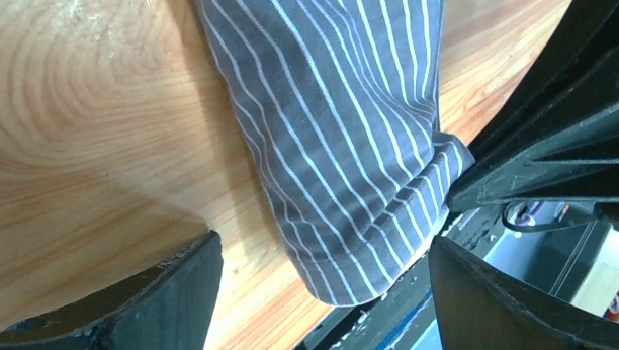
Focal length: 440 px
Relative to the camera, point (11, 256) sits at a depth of 10.5 centimeters.
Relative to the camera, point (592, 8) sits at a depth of 14.8 centimeters.
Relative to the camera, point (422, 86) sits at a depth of 16.1 centimeters.
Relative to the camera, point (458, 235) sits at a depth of 37.1 centimeters.
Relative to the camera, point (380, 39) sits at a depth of 14.1 centimeters.
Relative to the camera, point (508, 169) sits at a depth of 16.8 centimeters.
